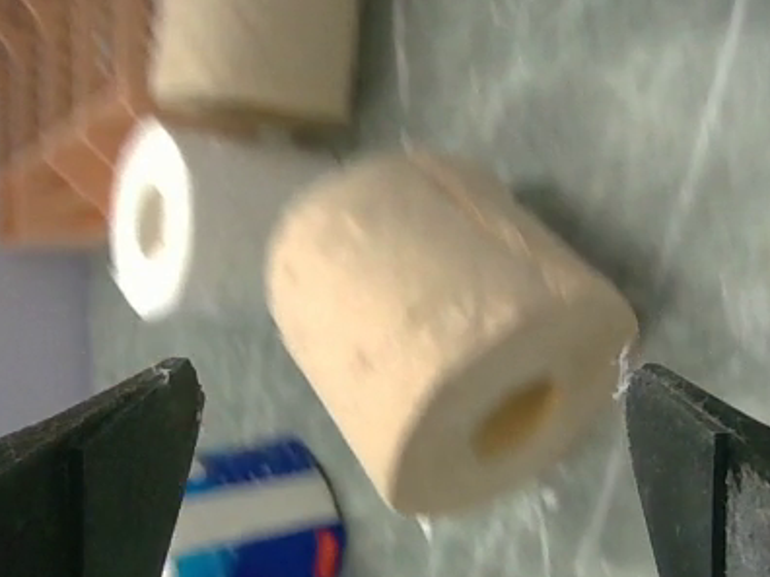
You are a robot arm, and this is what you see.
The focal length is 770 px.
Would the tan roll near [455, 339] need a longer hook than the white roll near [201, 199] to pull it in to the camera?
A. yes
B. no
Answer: B.
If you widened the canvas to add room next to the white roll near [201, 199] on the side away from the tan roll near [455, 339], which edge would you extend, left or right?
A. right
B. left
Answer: B.
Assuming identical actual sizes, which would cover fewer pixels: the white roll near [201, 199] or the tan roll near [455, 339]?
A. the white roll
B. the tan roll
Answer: A.
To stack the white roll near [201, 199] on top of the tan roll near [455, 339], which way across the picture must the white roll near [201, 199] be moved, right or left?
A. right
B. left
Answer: A.
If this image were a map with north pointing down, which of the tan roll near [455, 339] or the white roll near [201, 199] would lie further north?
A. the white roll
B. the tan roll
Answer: B.
